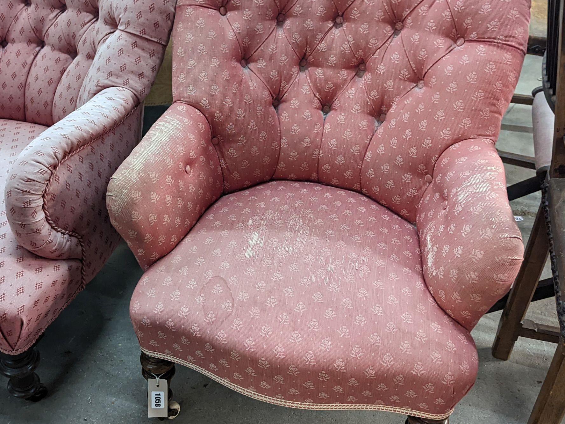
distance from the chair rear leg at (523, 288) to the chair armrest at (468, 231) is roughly 13.5 inches
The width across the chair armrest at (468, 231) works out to 5.6 inches.
